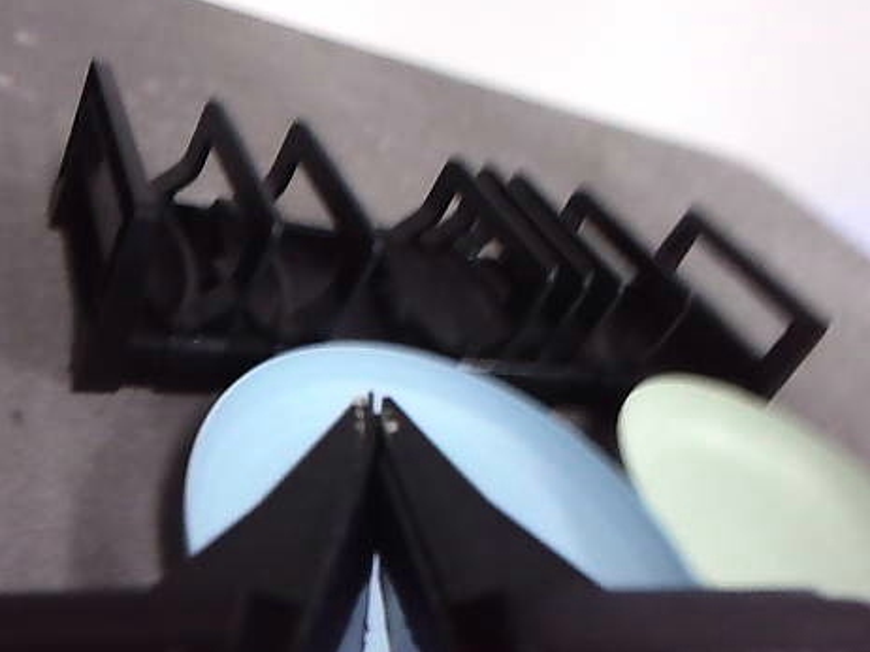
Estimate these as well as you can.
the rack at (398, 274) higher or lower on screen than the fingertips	higher
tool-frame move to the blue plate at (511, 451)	right by 6.0 cm, down by 13.9 cm, forward by 20.3 cm
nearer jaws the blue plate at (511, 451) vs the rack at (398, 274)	blue plate
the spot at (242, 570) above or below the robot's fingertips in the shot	below
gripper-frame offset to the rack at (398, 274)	right by 1.2 cm, down by 9.2 cm, forward by 29.2 cm
